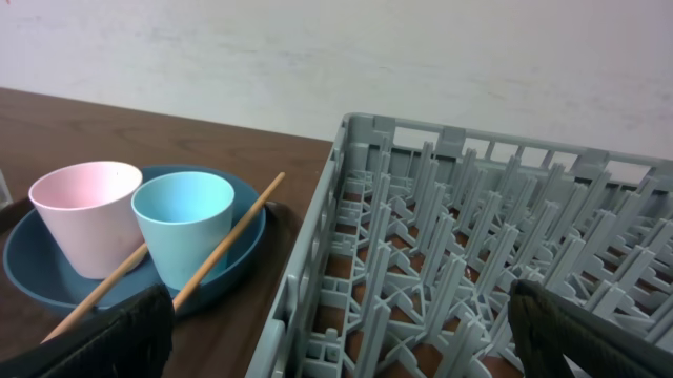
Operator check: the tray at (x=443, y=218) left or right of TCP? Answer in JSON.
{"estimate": "right"}

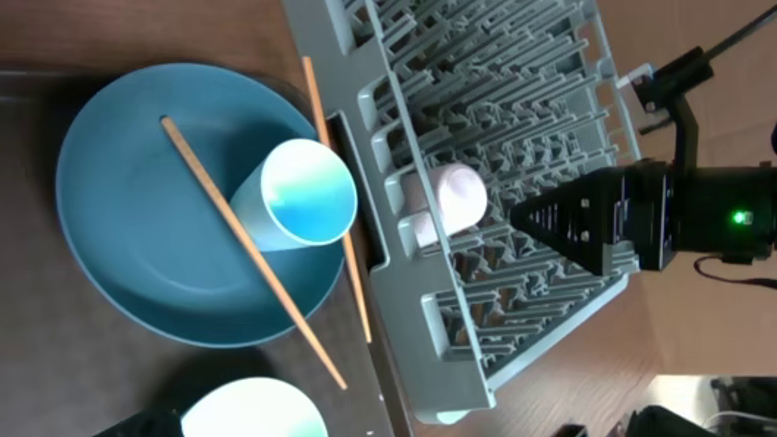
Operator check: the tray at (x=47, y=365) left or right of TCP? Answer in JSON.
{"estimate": "left"}

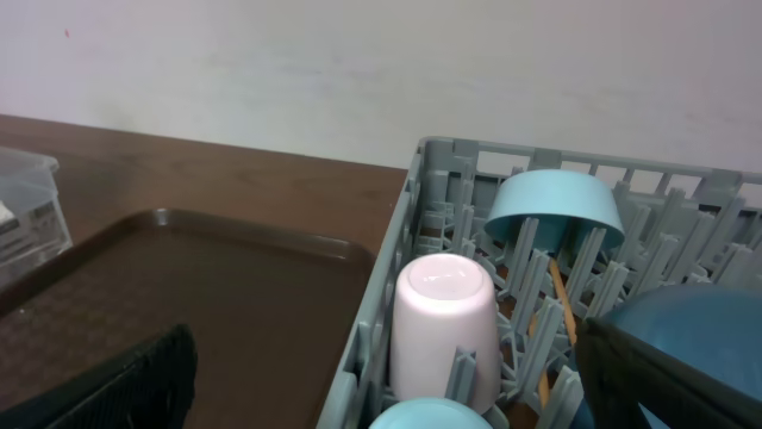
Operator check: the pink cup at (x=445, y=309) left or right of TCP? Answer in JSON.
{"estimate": "right"}

